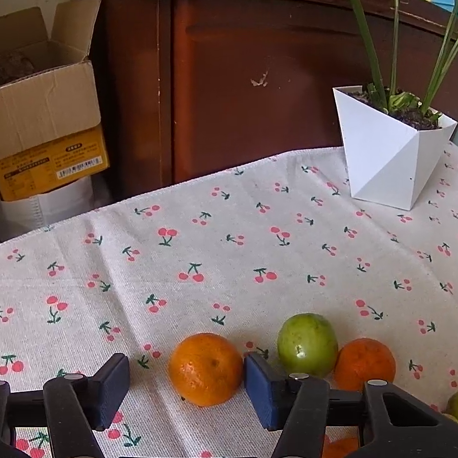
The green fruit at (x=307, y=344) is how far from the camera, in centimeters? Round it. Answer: The camera is 15 centimeters from the green fruit at (x=307, y=344).
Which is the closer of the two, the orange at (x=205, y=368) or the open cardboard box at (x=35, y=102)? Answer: The nearer one is the orange.
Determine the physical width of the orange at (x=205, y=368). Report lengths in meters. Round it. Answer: I'd put it at 0.03 meters.
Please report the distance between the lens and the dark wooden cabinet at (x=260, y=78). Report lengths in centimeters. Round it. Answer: Looks like 23 centimeters.
